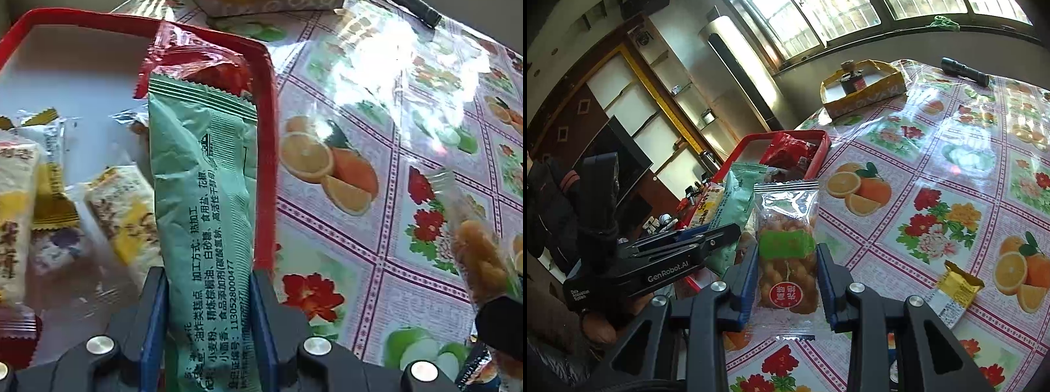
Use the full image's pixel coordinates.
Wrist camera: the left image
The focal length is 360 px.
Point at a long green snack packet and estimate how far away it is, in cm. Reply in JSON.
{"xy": [206, 211], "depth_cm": 11.7}
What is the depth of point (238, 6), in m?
0.343
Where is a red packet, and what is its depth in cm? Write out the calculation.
Pixel: (195, 64)
Edges: (143, 60), (243, 58)
Size in the image = sqrt((243 - 143)**2 + (60 - 58)**2) = 100 px
True size ~ 6.3 cm
Distance from the camera = focal length * true size / size in the image = 360 * 6.3 / 100 = 22.7 cm
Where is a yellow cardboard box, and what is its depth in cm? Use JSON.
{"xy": [270, 1], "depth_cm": 34.8}
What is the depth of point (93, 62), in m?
0.250
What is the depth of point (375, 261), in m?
0.222
